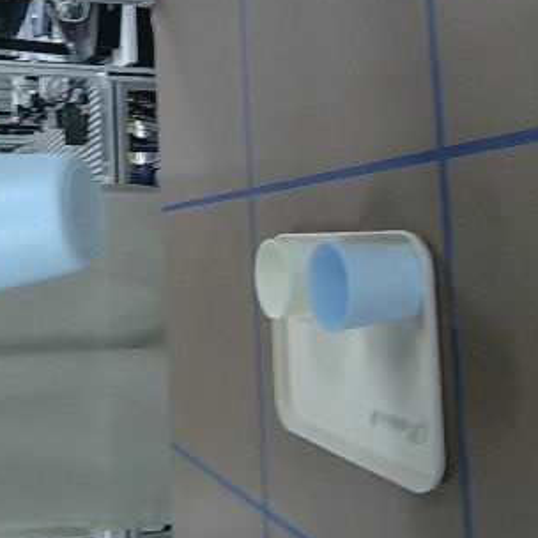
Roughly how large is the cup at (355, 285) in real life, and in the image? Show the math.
True size ≈ 9.6 cm
Opposite edges: (308, 285), (423, 285)
Apparent size = 423 - 308 = 115 px
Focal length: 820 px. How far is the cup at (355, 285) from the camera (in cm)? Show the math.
Depth = focal length * true size / apparent size = 820 * 9.6 / 115 = 68.5 cm
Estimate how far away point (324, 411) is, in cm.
86.1
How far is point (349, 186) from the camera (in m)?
0.819
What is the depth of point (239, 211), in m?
1.091
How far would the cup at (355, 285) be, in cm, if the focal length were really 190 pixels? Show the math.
Depth = focal length * true size / apparent size = 190 * 9.6 / 115 = 15.9 cm
